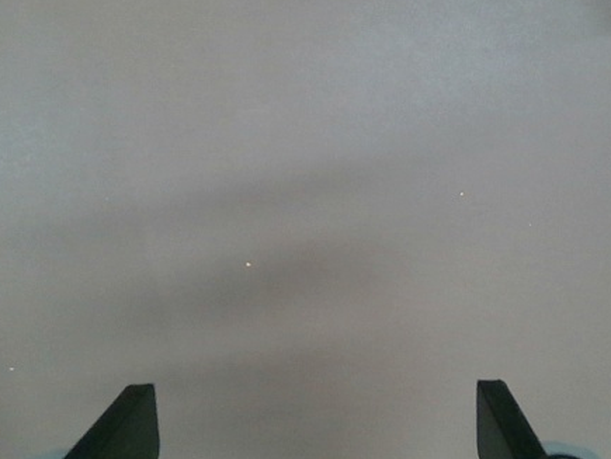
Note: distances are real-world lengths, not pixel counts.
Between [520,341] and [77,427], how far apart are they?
530 mm

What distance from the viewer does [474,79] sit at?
0.542m

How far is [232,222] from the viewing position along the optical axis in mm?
608

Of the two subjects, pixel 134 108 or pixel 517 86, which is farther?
pixel 134 108

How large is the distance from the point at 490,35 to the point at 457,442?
0.460 m

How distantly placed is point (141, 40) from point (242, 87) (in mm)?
117

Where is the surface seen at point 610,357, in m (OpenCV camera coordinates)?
(0.342, 0.144, 0.590)

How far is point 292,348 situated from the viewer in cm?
63.3

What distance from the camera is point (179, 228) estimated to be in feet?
2.025

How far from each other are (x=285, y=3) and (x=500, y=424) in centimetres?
50.8

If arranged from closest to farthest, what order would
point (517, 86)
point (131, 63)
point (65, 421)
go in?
1. point (517, 86)
2. point (131, 63)
3. point (65, 421)

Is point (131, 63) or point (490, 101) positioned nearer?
point (490, 101)

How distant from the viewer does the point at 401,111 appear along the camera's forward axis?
0.559 m

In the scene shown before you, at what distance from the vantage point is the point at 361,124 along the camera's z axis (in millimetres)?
567

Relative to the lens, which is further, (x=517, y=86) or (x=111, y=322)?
(x=111, y=322)

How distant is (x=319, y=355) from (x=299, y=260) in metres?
0.114

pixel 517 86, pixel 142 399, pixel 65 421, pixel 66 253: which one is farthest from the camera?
pixel 65 421

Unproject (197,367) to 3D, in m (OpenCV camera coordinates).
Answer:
(-0.124, 0.158, 0.652)

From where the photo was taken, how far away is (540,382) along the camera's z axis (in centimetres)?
60.7

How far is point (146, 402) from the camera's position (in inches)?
5.88

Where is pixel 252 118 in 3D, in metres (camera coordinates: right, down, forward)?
(-0.056, -0.119, 0.580)

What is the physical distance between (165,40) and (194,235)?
211 mm

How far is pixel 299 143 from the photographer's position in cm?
58.0
